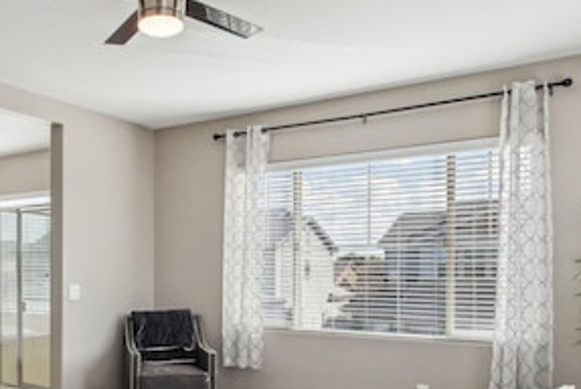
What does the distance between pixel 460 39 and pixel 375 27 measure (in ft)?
2.04

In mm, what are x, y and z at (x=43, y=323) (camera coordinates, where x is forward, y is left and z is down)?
(5608, 2394, 1236)

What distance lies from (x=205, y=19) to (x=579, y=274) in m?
3.10

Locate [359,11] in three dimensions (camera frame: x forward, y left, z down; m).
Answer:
(3.69, -0.33, -0.97)

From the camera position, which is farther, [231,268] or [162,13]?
[231,268]

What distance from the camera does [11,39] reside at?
3.64 metres

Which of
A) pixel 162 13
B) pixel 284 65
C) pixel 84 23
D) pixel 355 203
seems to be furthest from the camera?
pixel 355 203

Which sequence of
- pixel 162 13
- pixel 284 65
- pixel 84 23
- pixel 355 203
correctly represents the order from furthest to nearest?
pixel 355 203, pixel 284 65, pixel 84 23, pixel 162 13

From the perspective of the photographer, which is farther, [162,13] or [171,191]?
[171,191]

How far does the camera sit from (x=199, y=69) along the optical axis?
4.42m

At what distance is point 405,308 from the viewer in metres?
5.00

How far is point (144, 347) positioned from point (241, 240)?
1.30 metres

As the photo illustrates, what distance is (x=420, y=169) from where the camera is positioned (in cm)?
509

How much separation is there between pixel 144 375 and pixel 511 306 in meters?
2.71

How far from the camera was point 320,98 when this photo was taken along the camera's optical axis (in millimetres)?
5389

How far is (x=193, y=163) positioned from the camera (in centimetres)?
592

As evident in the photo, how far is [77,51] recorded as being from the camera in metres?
3.92

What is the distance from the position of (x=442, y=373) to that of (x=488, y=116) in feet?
6.15

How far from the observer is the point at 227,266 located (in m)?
5.50

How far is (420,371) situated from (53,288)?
9.83 ft

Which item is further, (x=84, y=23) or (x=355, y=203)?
(x=355, y=203)

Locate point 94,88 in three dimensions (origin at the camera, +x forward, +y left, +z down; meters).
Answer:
(4.70, 1.51, -0.82)

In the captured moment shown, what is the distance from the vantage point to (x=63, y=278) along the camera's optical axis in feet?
16.1
